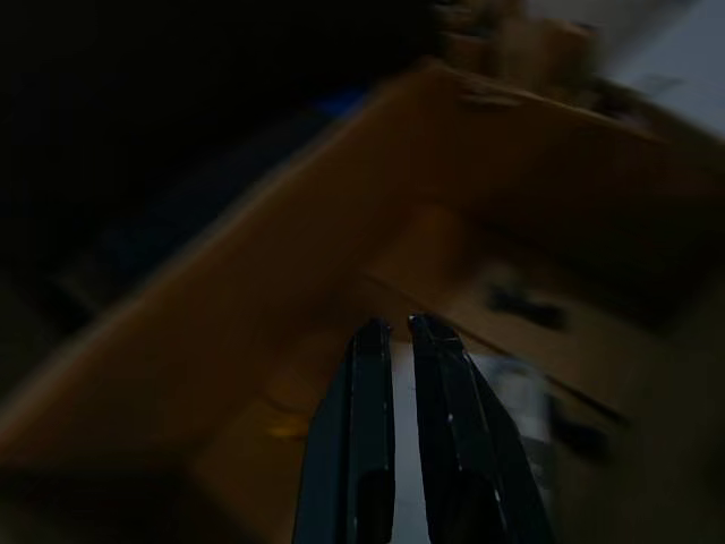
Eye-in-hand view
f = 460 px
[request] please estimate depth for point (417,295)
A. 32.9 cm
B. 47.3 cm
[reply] B
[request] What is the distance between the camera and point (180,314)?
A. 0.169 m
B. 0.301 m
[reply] B
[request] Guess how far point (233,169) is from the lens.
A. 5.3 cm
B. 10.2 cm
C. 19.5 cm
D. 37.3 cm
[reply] D
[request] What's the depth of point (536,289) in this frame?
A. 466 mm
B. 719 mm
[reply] A
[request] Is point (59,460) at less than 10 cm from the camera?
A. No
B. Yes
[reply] A
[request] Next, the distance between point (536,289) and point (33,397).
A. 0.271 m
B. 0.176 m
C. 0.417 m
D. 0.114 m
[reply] C
